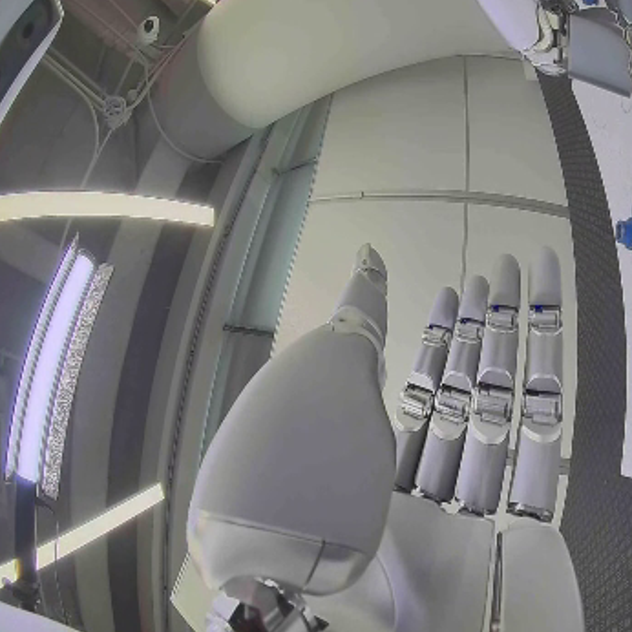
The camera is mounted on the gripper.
Euclidean distance the spot at (411, 284) to the spot at (393, 269) (inches) = 4.3
Euclidean distance the spot at (510, 178) to the spot at (435, 106) (inches) = 23.8
Euclidean distance the spot at (300, 137) to the spot at (400, 105) (inches) = 37.6
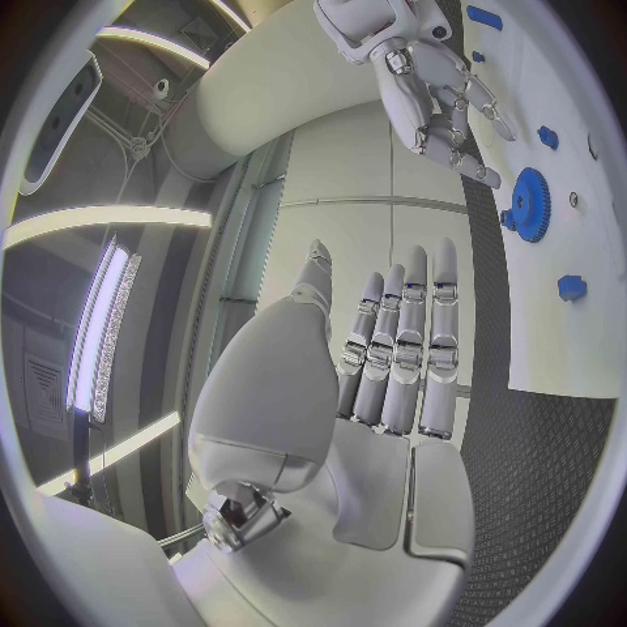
Euclidean distance the spot at (328, 136) to the spot at (426, 214) (inches) = 42.2
Euclidean distance the spot at (208, 353) to the spot at (418, 238) (inches) = 78.0
Euclidean distance the spot at (239, 150) to the spot at (203, 191) (inches) = 26.4
